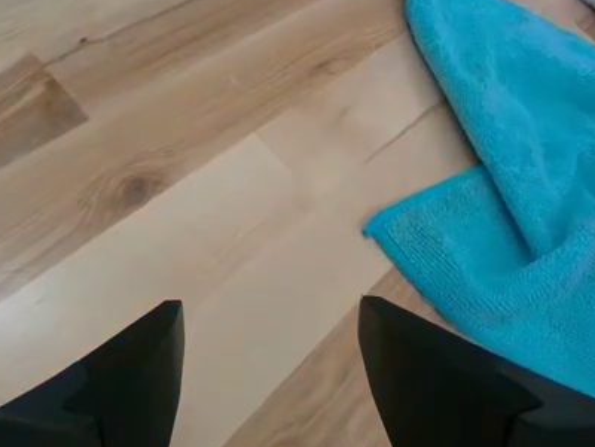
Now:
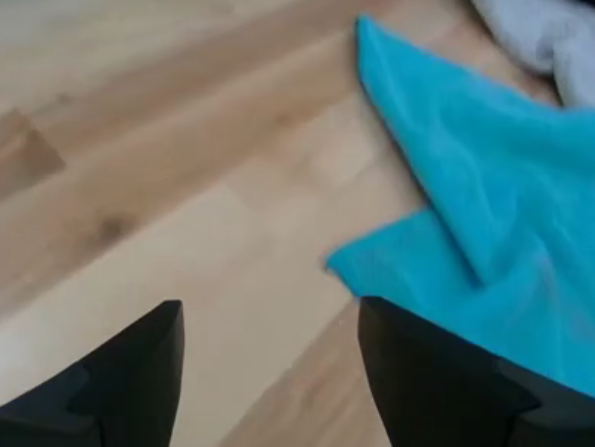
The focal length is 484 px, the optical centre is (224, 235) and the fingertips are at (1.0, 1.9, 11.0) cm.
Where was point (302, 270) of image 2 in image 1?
[339, 235]
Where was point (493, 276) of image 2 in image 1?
[545, 244]
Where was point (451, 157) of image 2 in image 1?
[505, 111]
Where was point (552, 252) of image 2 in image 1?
out of view
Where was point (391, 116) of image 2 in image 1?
[440, 64]
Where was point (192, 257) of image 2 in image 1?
[223, 219]
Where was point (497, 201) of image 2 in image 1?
[554, 161]
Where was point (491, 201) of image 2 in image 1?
[547, 161]
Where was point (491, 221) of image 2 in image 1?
[547, 183]
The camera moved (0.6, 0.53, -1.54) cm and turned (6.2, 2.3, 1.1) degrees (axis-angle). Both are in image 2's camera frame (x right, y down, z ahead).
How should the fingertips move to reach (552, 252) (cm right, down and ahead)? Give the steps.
Match in image 1: out of view, so can't triangulate
Depth by eye: about 28.0 cm
Right of the camera: about 19.2 cm
Down from the camera: about 1.0 cm
From the fingertips = (right, down, depth) - fingertips = (19.2, 1.0, 28.0) - (1.0, 1.9, 11.0) = (18.2, -0.9, 17.0) cm
Between the fingers? no
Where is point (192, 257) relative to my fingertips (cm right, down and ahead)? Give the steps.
Match in image 1: (223, 219)
Lens distortion: small
Corrected for the turn = (223, 219) rotated by (-6.2, -2.3, -1.1) degrees = (204, 272)
Parallax in y = 272 - 257 = 15 px
Pixels from centre = 272 - 235 = 37 px
Depth = (focal length * move down - pixels from centre * move ahead) / parallax = (484 * 0.53 - 37 * (-1.54)) / 15 = (256.52 - (-56.98)) / 15 = 313.5 / 15 = 20.9 cm
Right of the camera = (x - centre x) * depth / focal length = (192 - 224) * 20.9 / 484 = -1.4 cm
Down from the camera = (y - centre y) * depth / focal length = (257 - 235) * 20.9 / 484 = 0.9 cm
From the fingertips = (right, down, depth) - fingertips = (-1.4, 0.9, 20.9) - (1.0, 1.9, 11.0) = (-2.4, -1.0, 9.9) cm
Between the fingers? no
